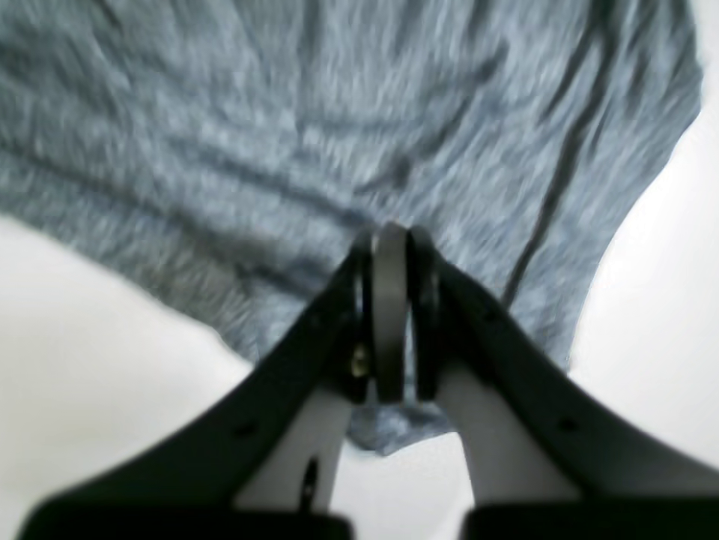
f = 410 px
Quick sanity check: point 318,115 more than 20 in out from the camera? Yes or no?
No.
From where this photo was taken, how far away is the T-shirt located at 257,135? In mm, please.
198 mm from the camera.
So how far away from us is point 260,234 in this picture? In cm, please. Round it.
That's 21 cm.
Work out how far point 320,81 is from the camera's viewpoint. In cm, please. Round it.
Around 20 cm.
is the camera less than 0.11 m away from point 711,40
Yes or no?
No.
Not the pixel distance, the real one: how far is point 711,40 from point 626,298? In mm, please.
Straight line: 152 mm.
